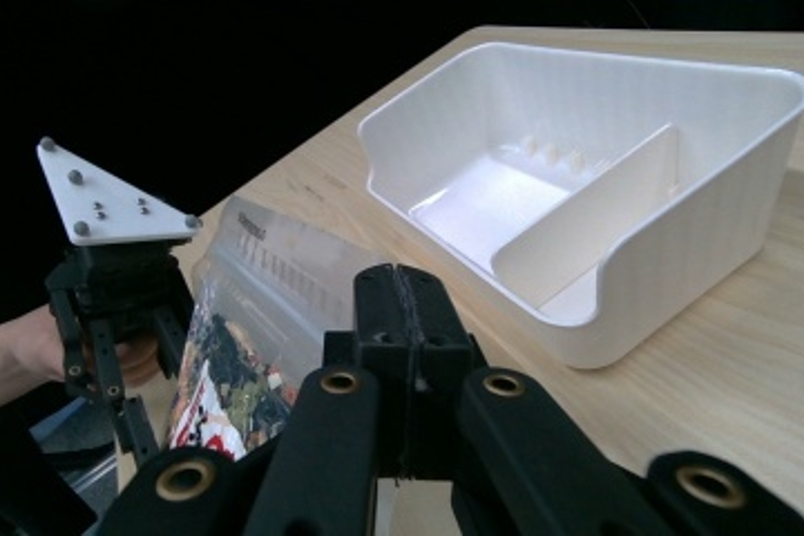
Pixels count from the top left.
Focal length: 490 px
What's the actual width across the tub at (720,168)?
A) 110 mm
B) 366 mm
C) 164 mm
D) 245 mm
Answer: D
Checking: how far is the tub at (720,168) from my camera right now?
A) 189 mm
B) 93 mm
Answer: A
